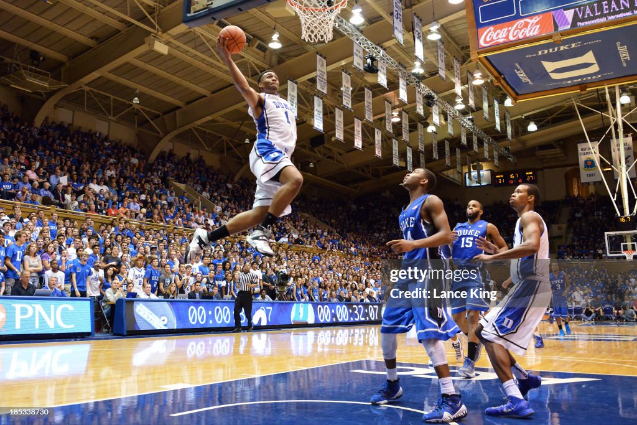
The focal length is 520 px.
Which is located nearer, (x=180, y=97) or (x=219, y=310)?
(x=219, y=310)

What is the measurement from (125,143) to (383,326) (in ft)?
68.7

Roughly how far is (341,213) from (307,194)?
2.48m

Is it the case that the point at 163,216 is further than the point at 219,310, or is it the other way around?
the point at 163,216

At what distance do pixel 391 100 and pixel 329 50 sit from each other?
4.81 meters

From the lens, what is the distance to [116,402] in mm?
3984

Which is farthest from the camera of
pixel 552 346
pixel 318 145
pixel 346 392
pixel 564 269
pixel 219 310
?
pixel 318 145

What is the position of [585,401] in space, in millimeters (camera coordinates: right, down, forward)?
(2198, 1559, 4258)

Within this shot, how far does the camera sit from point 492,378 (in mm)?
5754

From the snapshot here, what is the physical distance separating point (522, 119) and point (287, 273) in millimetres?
20045

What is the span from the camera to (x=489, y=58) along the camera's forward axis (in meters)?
7.27

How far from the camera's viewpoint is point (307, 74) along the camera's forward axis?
18.4 m

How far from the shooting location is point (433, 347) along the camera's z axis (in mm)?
4016

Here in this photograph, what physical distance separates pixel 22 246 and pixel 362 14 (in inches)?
479

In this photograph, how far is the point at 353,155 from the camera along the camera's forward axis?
3005 cm

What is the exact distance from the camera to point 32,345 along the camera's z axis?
8617 mm

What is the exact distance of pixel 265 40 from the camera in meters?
18.1

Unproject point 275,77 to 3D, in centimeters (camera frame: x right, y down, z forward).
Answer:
(-35, -110, 421)

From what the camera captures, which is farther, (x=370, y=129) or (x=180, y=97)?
(x=370, y=129)

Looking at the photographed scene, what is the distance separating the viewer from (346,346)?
9.57 meters

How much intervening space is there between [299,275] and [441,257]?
1282cm

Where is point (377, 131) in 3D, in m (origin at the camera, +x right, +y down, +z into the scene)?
(2.32, -3.20, 20.41)

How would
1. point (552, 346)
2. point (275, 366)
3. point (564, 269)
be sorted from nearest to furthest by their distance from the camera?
point (275, 366) < point (552, 346) < point (564, 269)
